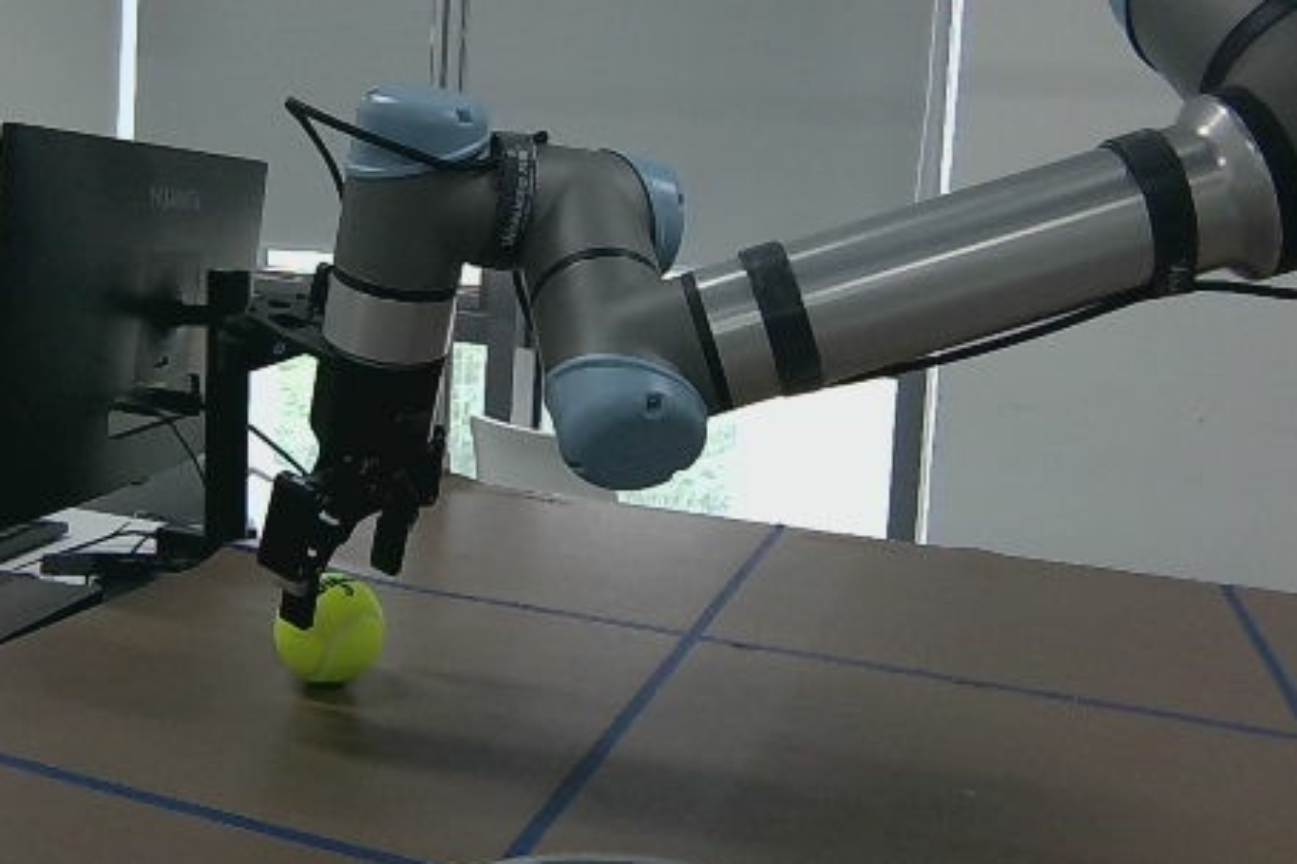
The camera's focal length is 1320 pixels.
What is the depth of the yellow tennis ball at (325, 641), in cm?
78.5
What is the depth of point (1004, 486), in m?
2.29
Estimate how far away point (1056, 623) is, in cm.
104.5
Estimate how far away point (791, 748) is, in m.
0.76
